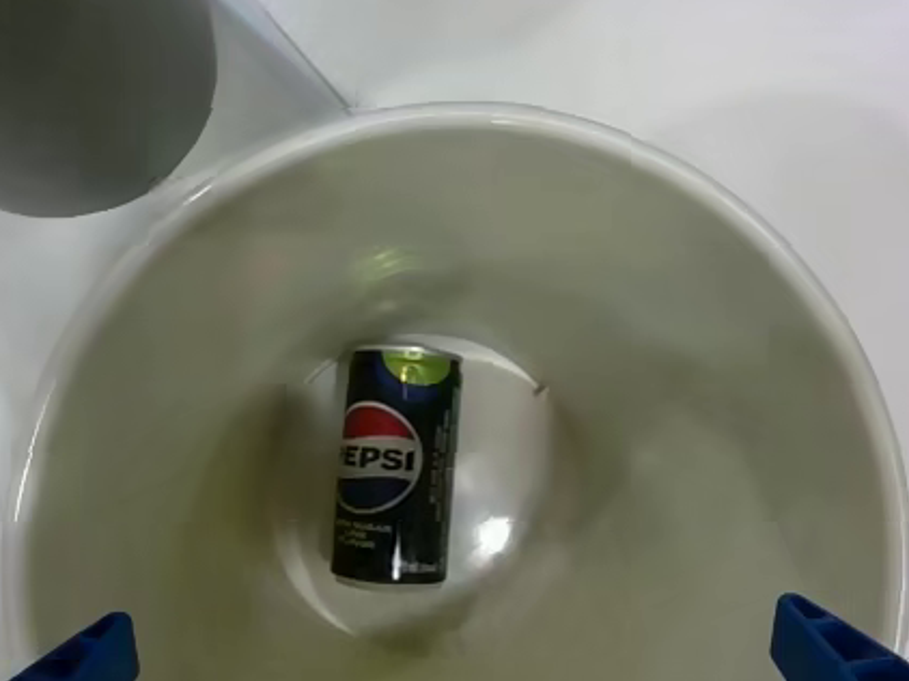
Which is nearer to us in this shot, the can at pixel (395, 468) or the green bin at pixel (655, 322)?
=> the green bin
Check the length of the can at pixel (395, 468).
=> around 10.0 cm
Exceeds 10 cm in width: the can at pixel (395, 468)?
=> no
